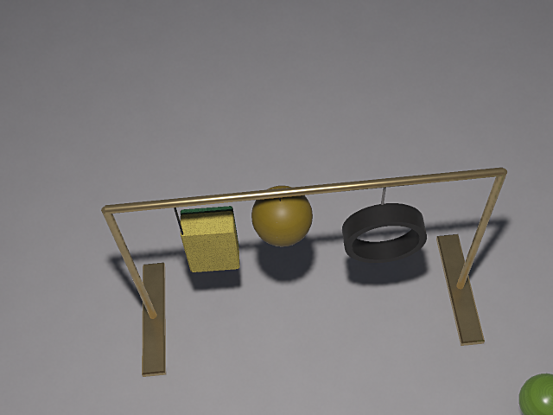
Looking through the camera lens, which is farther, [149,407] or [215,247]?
[149,407]

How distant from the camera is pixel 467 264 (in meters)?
0.946

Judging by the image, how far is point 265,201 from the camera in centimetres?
79.5

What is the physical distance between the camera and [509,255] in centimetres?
104.1

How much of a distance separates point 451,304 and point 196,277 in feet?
1.143

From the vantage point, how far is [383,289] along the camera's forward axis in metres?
1.022

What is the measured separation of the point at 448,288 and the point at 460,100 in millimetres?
334

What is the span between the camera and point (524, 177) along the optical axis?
110.8 centimetres

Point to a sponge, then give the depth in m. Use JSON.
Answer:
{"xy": [210, 239], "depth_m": 0.839}

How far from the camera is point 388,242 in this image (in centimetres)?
88.1

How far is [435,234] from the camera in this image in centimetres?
106.3

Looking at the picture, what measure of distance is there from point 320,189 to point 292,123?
0.423 m

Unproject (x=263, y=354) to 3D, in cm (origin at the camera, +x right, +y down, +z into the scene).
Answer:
(-1.6, 19.1, 98.0)

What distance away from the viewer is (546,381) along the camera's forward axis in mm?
887

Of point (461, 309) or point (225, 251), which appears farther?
point (461, 309)

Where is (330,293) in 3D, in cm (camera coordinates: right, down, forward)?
(7.3, 11.7, 102.2)

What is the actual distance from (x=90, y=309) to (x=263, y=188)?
0.302 meters

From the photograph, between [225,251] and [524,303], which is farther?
[524,303]
